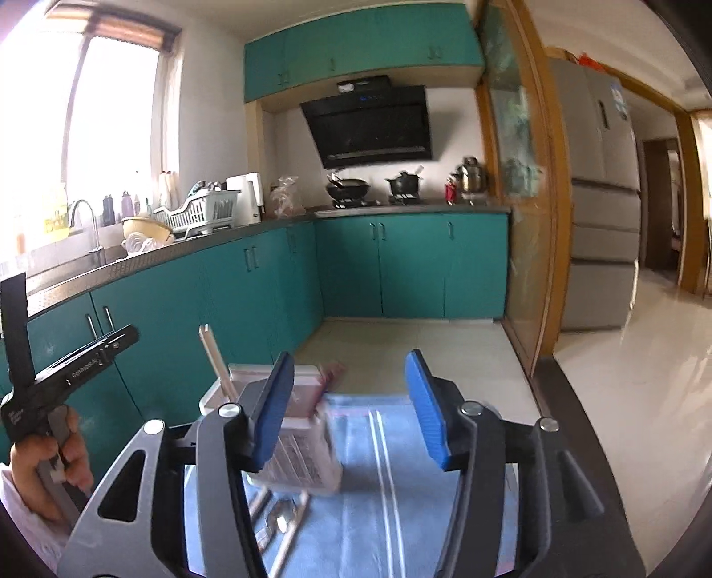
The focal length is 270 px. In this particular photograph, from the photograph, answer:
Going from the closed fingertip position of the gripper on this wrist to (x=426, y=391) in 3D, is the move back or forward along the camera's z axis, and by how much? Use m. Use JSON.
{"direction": "back", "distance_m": 0.041}

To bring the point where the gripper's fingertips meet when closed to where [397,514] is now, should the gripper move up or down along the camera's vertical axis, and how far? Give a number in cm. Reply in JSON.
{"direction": "down", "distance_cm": 24.5}

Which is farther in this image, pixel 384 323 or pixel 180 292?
pixel 384 323

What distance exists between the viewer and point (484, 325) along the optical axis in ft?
5.58

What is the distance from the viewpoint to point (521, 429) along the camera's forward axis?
0.217 feet

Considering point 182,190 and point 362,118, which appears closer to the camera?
point 182,190

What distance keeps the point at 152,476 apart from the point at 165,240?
1157 millimetres

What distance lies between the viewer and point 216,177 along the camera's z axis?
155.6 centimetres

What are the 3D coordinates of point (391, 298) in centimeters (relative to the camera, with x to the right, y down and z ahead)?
(26.0, 6.2, 184.0)

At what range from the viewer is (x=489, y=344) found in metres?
1.47

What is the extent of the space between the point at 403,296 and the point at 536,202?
104.3cm

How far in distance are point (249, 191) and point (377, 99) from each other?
3.662ft

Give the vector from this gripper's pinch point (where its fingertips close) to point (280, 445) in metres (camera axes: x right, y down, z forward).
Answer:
(-0.082, 0.139, 0.135)

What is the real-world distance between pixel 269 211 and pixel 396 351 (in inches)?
46.29

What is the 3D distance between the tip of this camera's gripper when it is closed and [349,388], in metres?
1.20

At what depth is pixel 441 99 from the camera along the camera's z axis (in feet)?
5.73

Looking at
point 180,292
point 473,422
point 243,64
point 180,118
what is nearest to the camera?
point 473,422

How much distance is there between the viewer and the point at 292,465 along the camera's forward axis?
278 mm

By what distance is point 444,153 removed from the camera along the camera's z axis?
189.1cm

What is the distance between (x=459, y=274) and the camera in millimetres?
1666

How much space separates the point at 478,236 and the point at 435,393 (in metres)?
1.69

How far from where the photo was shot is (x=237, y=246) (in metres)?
1.07

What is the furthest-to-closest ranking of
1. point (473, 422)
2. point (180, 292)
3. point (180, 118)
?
1. point (180, 118)
2. point (180, 292)
3. point (473, 422)

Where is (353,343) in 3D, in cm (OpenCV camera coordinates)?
(0.2, 33.4, 165.8)

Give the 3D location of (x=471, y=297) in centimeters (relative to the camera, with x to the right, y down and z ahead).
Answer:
(78.4, 5.5, 169.4)

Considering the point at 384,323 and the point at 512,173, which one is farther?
the point at 384,323

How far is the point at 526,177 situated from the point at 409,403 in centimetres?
132.1
